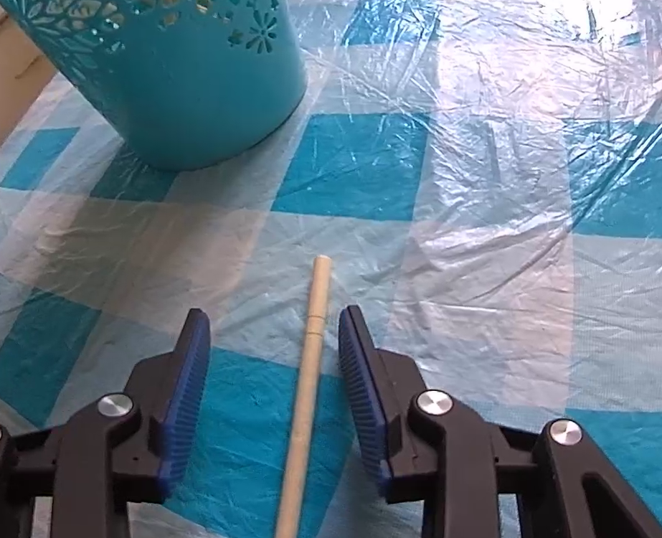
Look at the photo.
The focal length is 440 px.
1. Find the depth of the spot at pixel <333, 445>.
Approximately 116 mm
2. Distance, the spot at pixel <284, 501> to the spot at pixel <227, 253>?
Approximately 93 mm
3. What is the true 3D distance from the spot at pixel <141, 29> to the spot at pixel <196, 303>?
Approximately 101 mm
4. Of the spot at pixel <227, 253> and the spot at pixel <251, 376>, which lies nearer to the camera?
The spot at pixel <251, 376>
